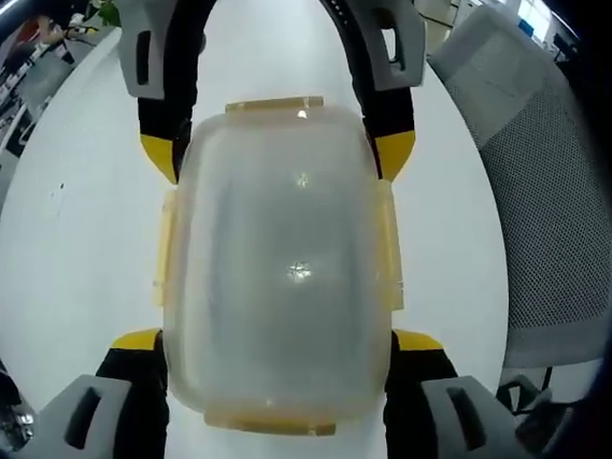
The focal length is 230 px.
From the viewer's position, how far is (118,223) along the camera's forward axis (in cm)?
17.9

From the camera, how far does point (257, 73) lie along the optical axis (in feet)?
0.76

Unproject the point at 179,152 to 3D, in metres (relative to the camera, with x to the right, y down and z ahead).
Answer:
(-0.070, -0.043, 0.107)

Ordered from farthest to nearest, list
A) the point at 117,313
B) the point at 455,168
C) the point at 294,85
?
1. the point at 294,85
2. the point at 455,168
3. the point at 117,313

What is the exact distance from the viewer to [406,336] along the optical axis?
9.5 centimetres

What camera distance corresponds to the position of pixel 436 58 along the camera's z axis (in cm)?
24.2

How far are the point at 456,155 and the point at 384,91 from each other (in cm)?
16.8

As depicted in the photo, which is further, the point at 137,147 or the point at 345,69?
the point at 345,69

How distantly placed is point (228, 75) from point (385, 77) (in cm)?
24.4

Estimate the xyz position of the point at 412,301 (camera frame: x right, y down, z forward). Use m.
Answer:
(0.083, 0.055, 0.156)

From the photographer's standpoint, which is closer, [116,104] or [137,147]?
[137,147]

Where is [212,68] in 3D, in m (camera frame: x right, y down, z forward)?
(-0.127, -0.229, 0.243)

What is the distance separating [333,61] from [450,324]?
0.32 metres

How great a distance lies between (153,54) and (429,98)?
28.9cm

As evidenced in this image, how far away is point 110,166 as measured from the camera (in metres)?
0.20

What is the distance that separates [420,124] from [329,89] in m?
0.11

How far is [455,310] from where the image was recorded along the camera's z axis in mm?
153

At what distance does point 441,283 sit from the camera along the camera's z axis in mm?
160

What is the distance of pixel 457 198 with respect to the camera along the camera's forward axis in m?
0.18

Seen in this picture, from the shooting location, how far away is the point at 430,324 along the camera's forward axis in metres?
0.15

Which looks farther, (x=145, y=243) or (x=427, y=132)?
(x=427, y=132)

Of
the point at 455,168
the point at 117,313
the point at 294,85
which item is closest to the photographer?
the point at 117,313

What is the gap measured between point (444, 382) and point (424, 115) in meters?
0.25
